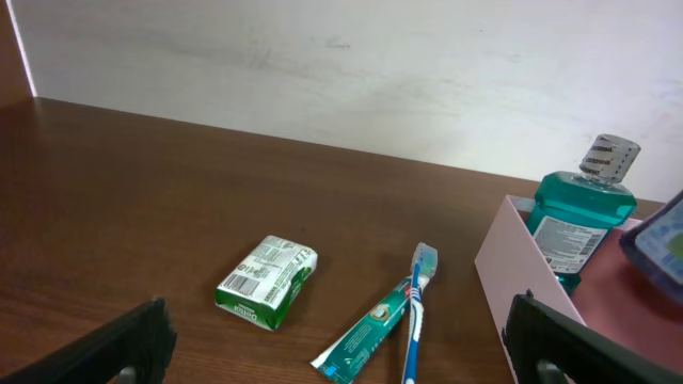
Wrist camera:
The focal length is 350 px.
Sweeping a vertical line from the image's left edge toward its right, would it reach the toothpaste tube at (x=339, y=362) before the bottle at (x=587, y=203)?
yes
If you traced a finger across the picture starting from its right side, would it hit the bottle at (x=587, y=203) after the toothpaste tube at (x=339, y=362)?
no
Sweeping upward from the bottom border of the picture, would the toothpaste tube at (x=339, y=362) be reached after the toothbrush at (x=425, y=259)?
no
